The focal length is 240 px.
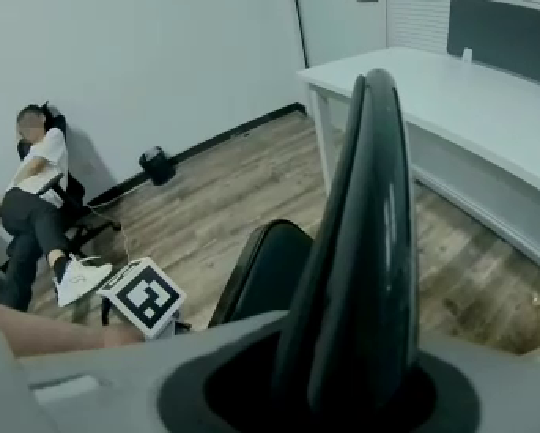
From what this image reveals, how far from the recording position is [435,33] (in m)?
0.68

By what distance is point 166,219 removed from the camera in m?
1.69

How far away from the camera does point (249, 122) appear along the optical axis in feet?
7.09

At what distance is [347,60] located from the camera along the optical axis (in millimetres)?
838

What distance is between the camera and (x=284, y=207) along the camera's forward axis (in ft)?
4.75

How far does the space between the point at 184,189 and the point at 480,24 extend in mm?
2031

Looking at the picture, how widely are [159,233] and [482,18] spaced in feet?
6.66

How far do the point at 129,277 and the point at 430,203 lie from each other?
137.2 cm

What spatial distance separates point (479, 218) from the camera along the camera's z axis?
3.065 ft

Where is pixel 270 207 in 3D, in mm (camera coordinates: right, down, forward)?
(-1, -58, 1477)

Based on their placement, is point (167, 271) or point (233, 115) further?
point (233, 115)

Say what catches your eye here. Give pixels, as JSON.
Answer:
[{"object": "person", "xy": [33, 203]}, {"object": "seat", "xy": [268, 266]}, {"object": "backrest", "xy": [362, 235]}]

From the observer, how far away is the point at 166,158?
2.00 metres

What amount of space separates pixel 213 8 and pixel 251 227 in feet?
5.40

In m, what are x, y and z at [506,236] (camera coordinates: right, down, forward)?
(1.151, 0.128, 0.814)

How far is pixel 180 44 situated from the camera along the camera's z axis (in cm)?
155.7

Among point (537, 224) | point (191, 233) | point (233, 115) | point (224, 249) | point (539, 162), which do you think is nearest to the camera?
point (539, 162)

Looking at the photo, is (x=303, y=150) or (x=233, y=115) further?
(x=233, y=115)
